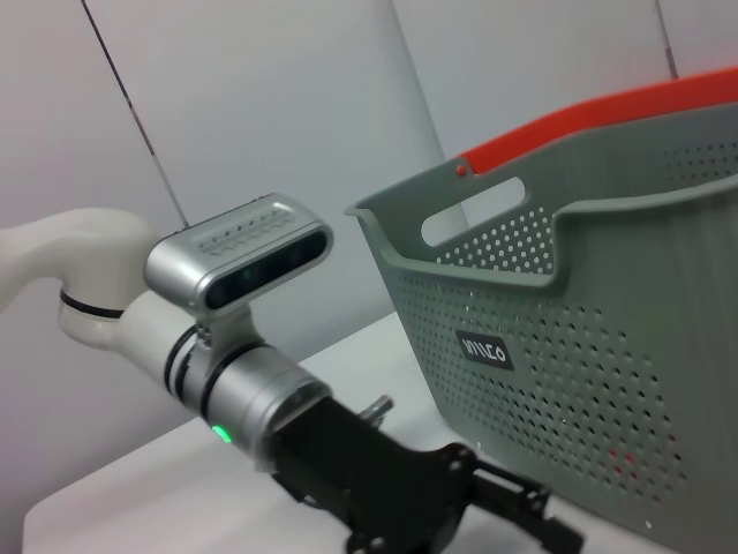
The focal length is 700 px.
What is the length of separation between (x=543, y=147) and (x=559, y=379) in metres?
0.31

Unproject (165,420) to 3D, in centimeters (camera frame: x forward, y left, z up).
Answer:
(84.3, 25.2, -17.0)

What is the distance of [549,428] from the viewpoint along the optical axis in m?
0.40

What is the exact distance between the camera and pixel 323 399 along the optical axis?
41.5 centimetres

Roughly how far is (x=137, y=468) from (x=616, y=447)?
1.812ft

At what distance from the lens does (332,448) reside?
15.08 inches

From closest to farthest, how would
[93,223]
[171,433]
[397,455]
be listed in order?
[397,455]
[93,223]
[171,433]

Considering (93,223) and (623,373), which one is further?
(93,223)

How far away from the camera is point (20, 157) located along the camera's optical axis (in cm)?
76.1

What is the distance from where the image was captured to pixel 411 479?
36.0 centimetres

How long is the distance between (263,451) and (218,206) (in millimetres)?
502

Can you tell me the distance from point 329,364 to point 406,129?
1.062 ft

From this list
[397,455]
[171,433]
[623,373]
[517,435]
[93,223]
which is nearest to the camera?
[623,373]

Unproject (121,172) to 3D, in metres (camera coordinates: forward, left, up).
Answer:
(0.803, 0.289, 0.122)

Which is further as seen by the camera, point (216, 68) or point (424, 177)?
point (216, 68)

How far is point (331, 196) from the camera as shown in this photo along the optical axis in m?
0.90

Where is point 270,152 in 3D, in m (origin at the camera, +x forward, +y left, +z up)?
(0.861, 0.129, 0.156)

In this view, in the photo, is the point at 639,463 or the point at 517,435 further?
the point at 517,435

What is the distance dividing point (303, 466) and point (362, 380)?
0.36 m

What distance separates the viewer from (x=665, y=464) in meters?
0.33

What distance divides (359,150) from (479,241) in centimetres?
33.4

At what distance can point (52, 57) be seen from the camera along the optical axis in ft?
2.50

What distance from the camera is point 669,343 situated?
0.29 meters
